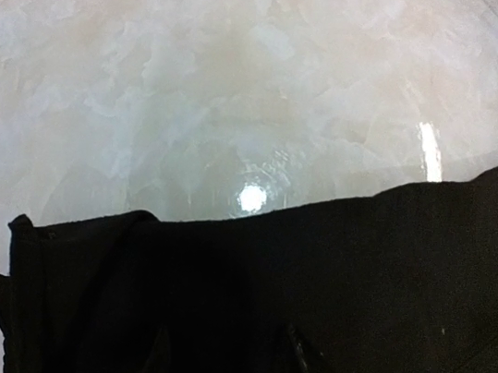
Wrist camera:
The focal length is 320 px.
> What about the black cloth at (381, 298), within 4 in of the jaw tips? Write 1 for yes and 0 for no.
1
